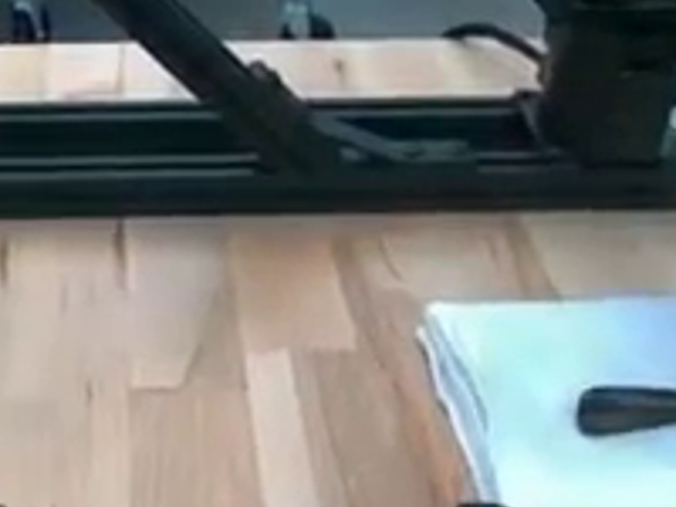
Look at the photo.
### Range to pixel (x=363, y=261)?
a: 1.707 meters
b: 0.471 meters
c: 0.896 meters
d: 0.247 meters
b: 0.471 meters

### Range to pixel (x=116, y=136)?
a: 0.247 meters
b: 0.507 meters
b: 0.507 meters

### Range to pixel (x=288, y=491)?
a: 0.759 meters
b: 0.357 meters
b: 0.357 meters

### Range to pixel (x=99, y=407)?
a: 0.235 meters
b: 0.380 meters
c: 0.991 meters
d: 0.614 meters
b: 0.380 meters

